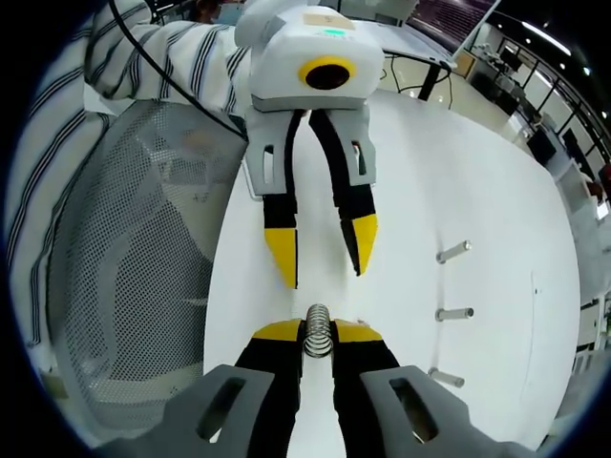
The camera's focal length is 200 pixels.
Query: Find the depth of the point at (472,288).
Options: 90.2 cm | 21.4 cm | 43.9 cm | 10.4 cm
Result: 21.4 cm
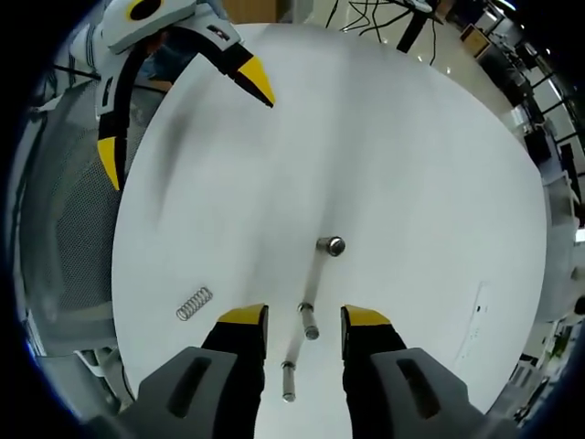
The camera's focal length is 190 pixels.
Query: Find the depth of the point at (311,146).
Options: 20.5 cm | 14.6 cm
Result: 20.5 cm
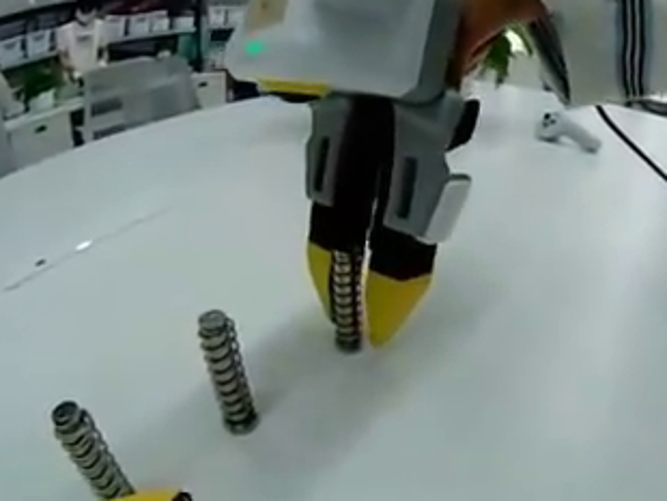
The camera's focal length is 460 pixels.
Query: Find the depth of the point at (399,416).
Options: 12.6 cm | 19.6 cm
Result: 19.6 cm
